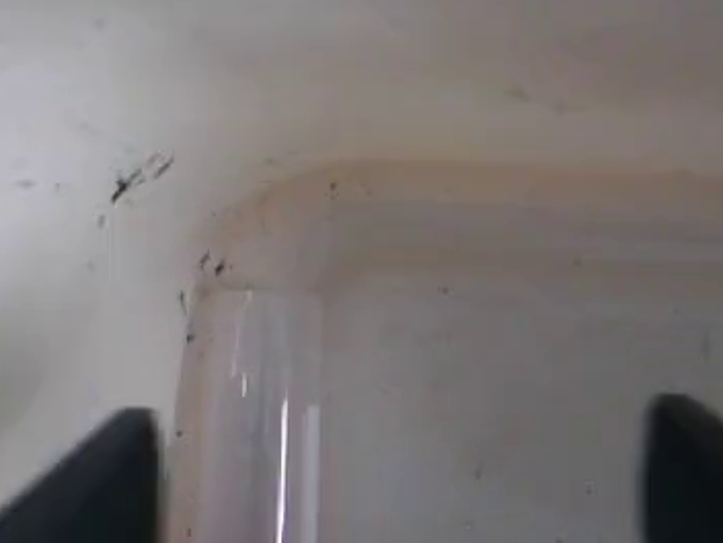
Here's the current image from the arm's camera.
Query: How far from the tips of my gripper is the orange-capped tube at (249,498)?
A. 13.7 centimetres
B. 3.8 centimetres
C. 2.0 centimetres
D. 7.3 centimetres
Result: A.
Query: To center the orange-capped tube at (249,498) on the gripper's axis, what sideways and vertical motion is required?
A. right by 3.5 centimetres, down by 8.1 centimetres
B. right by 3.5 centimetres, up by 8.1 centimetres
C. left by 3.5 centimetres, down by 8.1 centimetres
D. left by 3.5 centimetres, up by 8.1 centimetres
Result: C.
